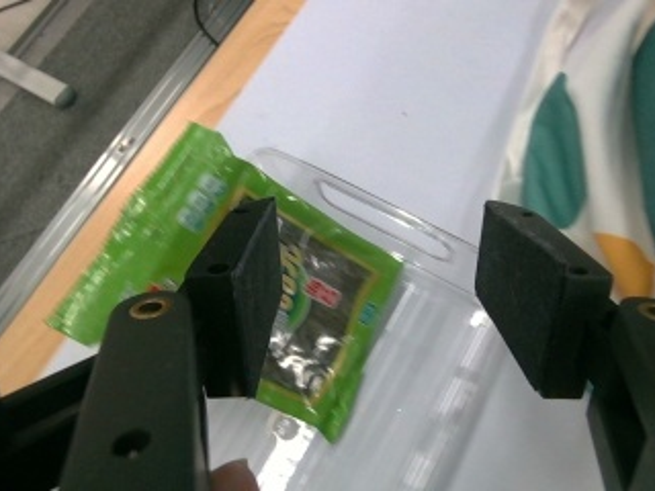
Query: The spot at pixel (303, 62) is how far from the spot at pixel (610, 363)?
a) 18.0 cm
b) 34.2 cm
Result: b
Query: Please tell me the depth of the spot at pixel (46, 43) as seen from the camera.
a) 139.1 cm
b) 88.0 cm
Result: a
Query: Camera distance of the green snack packet near (322, 324)?
a) 25.3 cm
b) 7.2 cm
c) 13.5 cm
Result: a
Query: Estimate the distance between the camera and the spot at pixel (498, 115).
a) 19.6 cm
b) 31.5 cm
Result: b
Query: If you stretched a string from the green snack packet near (322, 324) straight to the spot at pixel (46, 43), how long would it be?
a) 156.8 cm
b) 96.4 cm
Result: a
Query: Work out whether the spot at pixel (303, 62) or the spot at pixel (610, 363) is the more distant one.
a) the spot at pixel (303, 62)
b) the spot at pixel (610, 363)
Result: a
Query: distance from camera to the spot at pixel (27, 440)?
a) 6.8 cm
b) 13.2 cm
Result: a
Query: Identify the one closer to the camera: the spot at pixel (621, 440) or the spot at pixel (355, 150).
a) the spot at pixel (355, 150)
b) the spot at pixel (621, 440)
Result: b
